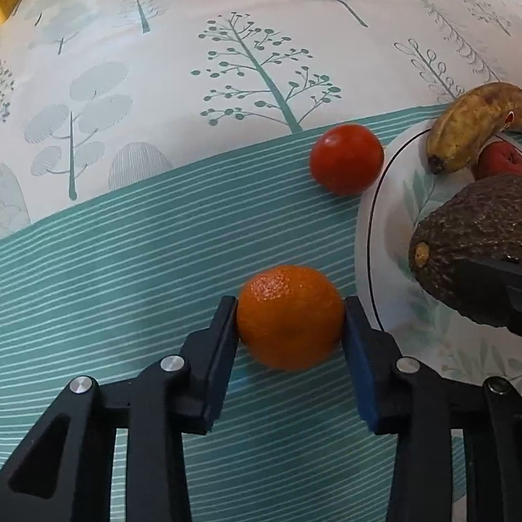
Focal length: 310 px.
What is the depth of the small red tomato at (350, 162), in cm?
14.2
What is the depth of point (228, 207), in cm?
14.7
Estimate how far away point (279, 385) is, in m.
0.123
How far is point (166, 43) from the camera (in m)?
0.183
